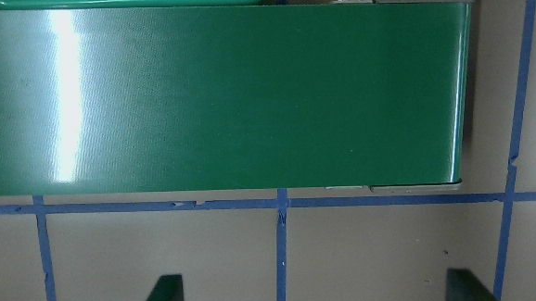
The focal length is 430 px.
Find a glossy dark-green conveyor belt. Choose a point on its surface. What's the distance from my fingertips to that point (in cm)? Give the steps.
Where the fingertips would meet: at (311, 281), depth ≈ 16.0 cm
Glossy dark-green conveyor belt: at (106, 100), depth ≈ 34.4 cm
Ahead = object depth - fingertip depth = 34.4 - 16.0 = 18.4 cm
Right of the fingertips ≈ -15.1 cm
Down from the fingertips ≈ -7.8 cm
Straight-line distance = √(ahead² + right² + down²) = √(18.4² + (-15.1)² + (-7.8)²) = 25.0 cm
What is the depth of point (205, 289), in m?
0.46
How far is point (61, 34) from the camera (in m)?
0.33
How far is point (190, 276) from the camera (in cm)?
45.8
